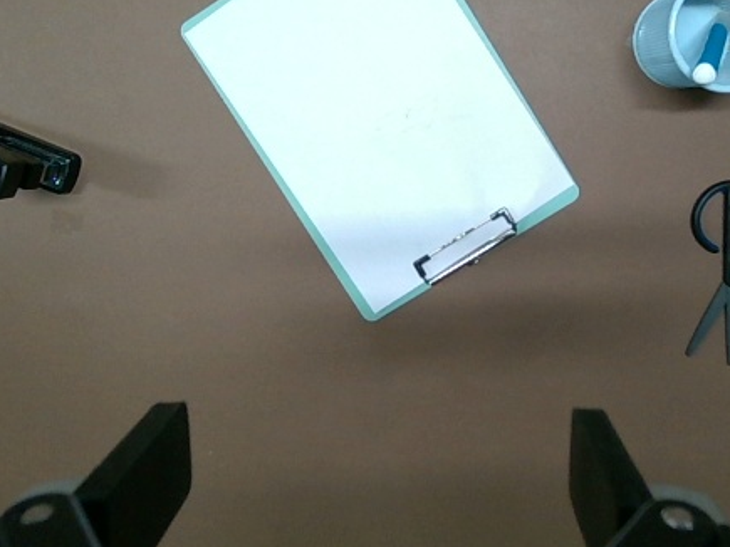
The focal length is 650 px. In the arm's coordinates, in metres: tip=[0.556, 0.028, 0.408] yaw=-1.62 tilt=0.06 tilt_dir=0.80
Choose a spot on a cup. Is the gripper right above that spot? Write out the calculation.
Cup: at (657, 49)
Going straight down, the gripper lands at: (431, 219)
Gap right in the image ≈ 0.176 m
Gap up in the image ≈ 0.136 m
Image right, in the arm's axes = (cos(yaw), sin(yaw)) = (cos(-1.62), sin(-1.62)) = (-0.049, -0.999)
Image up, in the arm's axes = (-sin(yaw), cos(yaw)) = (0.999, -0.049)
Move = gap right × image right + gap up × image up = 0.176 × (-0.049, -0.999) + 0.136 × (0.999, -0.049) = (0.127, -0.182) m
New position = tip + move = (0.556, 0.028) + (0.127, -0.182) = (0.683, -0.154) m
Length of the move = √(0.127² + (-0.182)²) = 0.222 m
Lined up (within 0.02 m)? 0.222 ≥ 0.02, so no
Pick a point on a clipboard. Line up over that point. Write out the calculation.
Clipboard: at (378, 118)
Going straight down, the gripper lands at: (431, 219)
Gap right in the image ≈ -0.044 m
Gap up in the image ≈ 0.089 m
Image right, in the arm's axes = (cos(yaw), sin(yaw)) = (cos(-1.62), sin(-1.62)) = (-0.049, -0.999)
Image up, in the arm's axes = (-sin(yaw), cos(yaw)) = (0.999, -0.049)
Move = gap right × image right + gap up × image up = -0.044 × (-0.049, -0.999) + 0.089 × (0.999, -0.049) = (0.091, 0.040) m
New position = tip + move = (0.556, 0.028) + (0.091, 0.040) = (0.647, 0.068) m
Length of the move = √(0.091² + 0.040²) = 0.099 m
Lined up already (within 0.02 m)? 0.099 ≥ 0.02, so no
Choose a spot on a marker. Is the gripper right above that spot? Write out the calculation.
Marker: at (710, 49)
Going straight down, the gripper lands at: (431, 219)
Gap right in the image ≈ 0.208 m
Gap up in the image ≈ 0.133 m
Image right, in the arm's axes = (cos(yaw), sin(yaw)) = (cos(-1.62), sin(-1.62)) = (-0.049, -0.999)
Image up, in the arm's axes = (-sin(yaw), cos(yaw)) = (0.999, -0.049)
Move = gap right × image right + gap up × image up = 0.208 × (-0.049, -0.999) + 0.133 × (0.999, -0.049) = (0.123, -0.214) m
New position = tip + move = (0.556, 0.028) + (0.123, -0.214) = (0.679, -0.186) m
Length of the move = √(0.123² + (-0.214)²) = 0.247 m
Lined up (within 0.02 m)? 0.247 ≥ 0.02, so no
